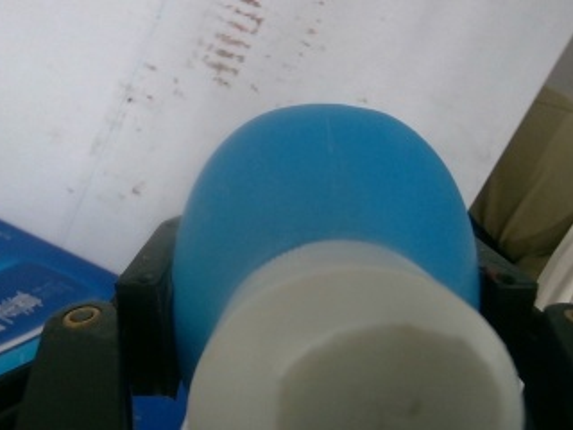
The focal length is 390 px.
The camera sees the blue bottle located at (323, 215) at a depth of 3 inches.
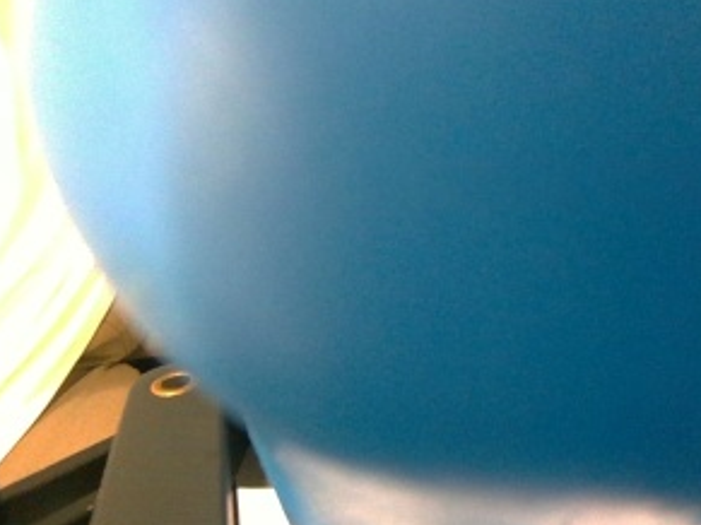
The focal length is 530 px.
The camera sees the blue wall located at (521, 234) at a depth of 2 inches.
